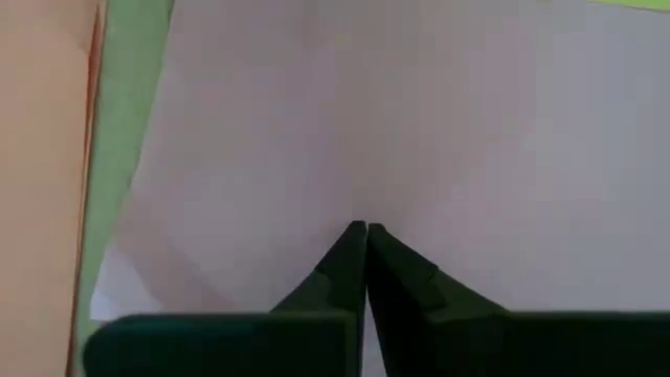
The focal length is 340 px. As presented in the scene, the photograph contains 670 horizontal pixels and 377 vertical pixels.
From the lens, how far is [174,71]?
11.7 cm

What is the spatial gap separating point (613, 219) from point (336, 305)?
4.50 inches

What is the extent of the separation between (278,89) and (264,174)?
0.03m

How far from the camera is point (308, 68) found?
0.12 m

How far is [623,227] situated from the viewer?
0.12 metres

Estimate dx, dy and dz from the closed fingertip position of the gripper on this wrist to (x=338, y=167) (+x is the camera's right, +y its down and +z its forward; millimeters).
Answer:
(-9, -26, 7)

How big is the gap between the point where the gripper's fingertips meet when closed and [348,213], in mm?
14

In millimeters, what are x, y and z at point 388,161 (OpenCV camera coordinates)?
(19, -10, 117)

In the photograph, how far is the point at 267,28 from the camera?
0.383 feet

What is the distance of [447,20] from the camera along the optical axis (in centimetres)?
12.2

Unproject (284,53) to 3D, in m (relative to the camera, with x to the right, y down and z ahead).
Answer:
(-0.018, -0.047, 0.117)

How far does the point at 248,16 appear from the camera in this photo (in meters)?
0.12

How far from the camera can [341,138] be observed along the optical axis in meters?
0.12

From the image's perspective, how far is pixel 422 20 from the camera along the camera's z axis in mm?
121

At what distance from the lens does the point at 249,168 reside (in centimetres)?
11.5

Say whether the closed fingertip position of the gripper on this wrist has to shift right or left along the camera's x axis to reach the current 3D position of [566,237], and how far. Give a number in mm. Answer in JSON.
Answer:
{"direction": "right", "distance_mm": 70}

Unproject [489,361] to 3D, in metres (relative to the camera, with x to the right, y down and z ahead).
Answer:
(0.017, 0.019, 0.038)

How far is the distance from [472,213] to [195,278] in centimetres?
9.6

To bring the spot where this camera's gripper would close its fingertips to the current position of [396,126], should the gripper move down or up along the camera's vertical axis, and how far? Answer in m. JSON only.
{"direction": "up", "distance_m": 0.041}

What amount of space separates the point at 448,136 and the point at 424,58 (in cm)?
2.9

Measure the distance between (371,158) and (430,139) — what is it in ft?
0.07

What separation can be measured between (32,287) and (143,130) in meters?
0.06
